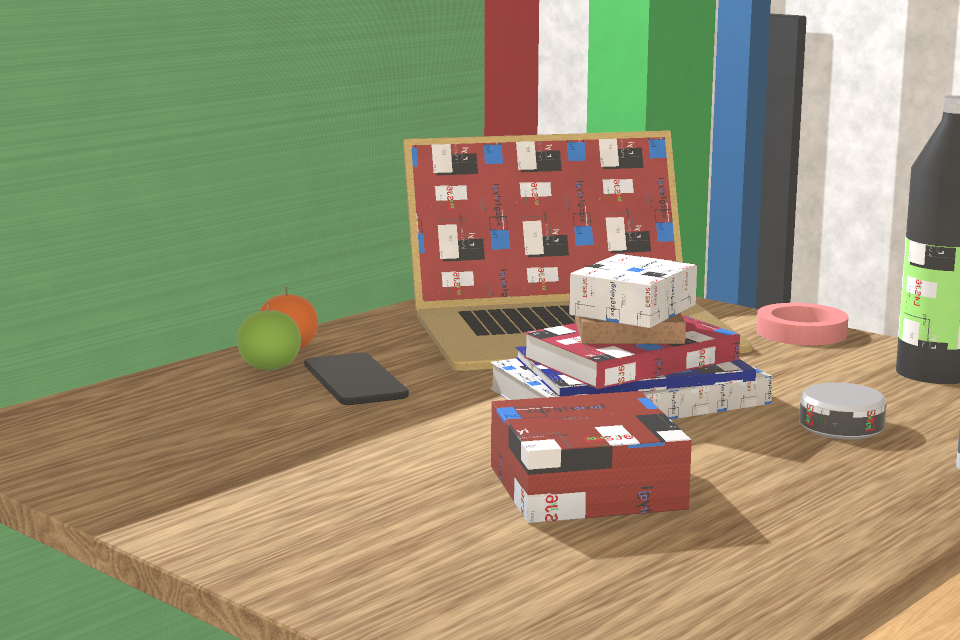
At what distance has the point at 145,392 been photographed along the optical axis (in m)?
1.70

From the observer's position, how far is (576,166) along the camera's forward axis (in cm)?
205.9

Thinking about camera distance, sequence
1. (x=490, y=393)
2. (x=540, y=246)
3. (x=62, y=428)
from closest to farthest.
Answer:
(x=62, y=428) < (x=490, y=393) < (x=540, y=246)

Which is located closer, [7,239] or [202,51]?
[7,239]

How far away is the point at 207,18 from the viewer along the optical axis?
1910 mm

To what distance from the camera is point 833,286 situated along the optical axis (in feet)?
14.54

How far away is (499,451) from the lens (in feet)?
4.74

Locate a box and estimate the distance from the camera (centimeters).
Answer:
(589, 456), 135.0 centimeters

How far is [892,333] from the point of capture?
4329 mm

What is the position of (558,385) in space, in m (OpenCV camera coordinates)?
(0.079, 0.066, 1.588)

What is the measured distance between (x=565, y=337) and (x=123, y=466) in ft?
1.56

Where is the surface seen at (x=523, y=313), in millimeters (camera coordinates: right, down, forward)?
(55, -8, 1971)

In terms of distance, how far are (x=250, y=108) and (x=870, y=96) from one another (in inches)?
104.07

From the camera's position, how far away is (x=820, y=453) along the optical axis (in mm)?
1523

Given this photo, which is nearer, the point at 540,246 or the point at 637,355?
the point at 637,355

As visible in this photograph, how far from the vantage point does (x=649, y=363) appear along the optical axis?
1607mm

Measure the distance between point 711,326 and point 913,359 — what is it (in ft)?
0.79

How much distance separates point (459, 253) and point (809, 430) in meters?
0.59
